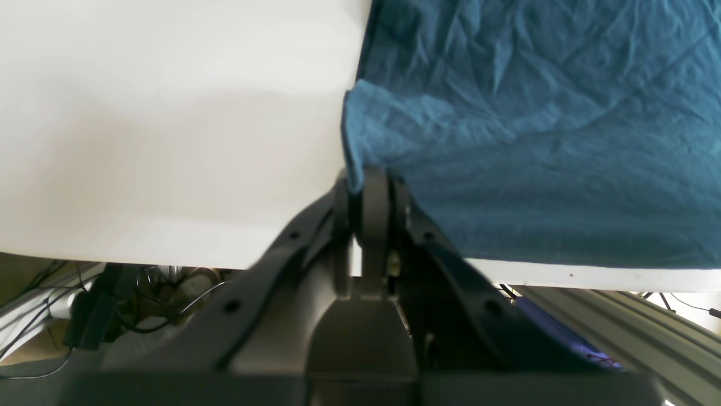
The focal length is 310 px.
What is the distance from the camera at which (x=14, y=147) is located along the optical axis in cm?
17.5

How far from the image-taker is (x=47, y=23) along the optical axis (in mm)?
170

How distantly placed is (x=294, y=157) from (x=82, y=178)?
12.8cm

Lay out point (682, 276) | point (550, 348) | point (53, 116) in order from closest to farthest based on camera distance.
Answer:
1. point (550, 348)
2. point (53, 116)
3. point (682, 276)

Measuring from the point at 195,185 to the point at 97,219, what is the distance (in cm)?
6.5

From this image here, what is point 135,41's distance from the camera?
17.5 centimetres

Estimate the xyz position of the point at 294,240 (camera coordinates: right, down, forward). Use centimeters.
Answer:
(-1.9, 0.9, 8.3)

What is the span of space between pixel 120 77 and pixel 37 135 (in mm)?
60

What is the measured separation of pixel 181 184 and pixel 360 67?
0.13m

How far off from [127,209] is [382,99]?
0.559 feet

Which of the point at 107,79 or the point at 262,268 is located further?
the point at 107,79

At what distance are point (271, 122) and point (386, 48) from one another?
0.270ft

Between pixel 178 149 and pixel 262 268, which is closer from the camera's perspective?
pixel 262 268

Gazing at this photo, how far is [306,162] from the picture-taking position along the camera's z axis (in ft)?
0.62

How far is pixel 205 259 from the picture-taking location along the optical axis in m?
0.20

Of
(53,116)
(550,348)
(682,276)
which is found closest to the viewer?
(550,348)

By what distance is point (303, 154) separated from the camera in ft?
0.62

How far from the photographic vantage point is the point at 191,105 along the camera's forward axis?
18.2 cm

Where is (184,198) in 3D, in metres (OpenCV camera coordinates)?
(-0.113, -0.005, 0.189)

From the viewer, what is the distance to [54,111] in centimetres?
17.5

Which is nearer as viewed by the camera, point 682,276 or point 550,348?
point 550,348

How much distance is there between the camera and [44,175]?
0.18 meters

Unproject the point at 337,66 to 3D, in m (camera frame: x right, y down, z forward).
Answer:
(-0.018, -0.084, 0.184)
